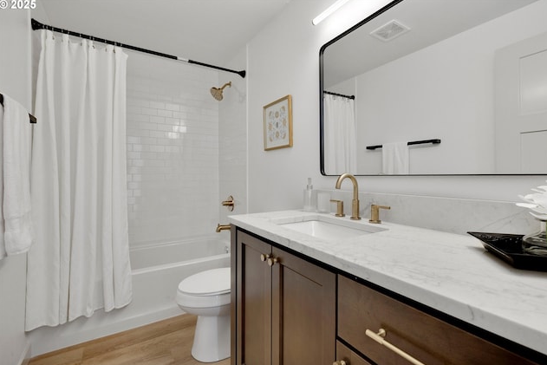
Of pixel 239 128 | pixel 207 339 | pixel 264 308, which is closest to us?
pixel 264 308

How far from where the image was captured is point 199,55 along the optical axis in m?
2.64

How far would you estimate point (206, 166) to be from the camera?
304 cm

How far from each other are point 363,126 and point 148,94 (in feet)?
7.76

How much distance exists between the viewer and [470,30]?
92 centimetres

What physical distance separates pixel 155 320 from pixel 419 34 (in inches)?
99.0

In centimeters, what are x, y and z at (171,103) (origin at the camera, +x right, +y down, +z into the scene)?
(-116, -89, 280)

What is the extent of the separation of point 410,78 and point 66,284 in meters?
2.39

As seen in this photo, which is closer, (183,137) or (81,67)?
(81,67)

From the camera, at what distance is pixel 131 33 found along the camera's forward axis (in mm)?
2205

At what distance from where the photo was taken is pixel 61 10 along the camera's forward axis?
1.89 metres

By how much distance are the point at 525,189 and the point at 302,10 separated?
1.61 m

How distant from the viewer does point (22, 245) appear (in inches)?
41.0

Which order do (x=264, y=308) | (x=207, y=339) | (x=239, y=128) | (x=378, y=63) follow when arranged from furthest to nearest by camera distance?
(x=239, y=128) > (x=207, y=339) > (x=378, y=63) > (x=264, y=308)

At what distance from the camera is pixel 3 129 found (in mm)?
1017

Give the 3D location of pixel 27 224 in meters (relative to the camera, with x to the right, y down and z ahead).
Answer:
(-1.13, 0.19, 1.13)

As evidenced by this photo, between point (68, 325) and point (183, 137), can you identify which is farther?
point (183, 137)

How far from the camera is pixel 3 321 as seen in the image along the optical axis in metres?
1.25

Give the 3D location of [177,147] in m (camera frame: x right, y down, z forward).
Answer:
(-1.11, -0.40, 2.85)

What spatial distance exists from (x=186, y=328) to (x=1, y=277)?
116cm

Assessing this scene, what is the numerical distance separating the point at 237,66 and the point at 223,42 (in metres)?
0.29

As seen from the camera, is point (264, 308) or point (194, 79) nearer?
point (264, 308)

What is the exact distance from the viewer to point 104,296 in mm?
1771
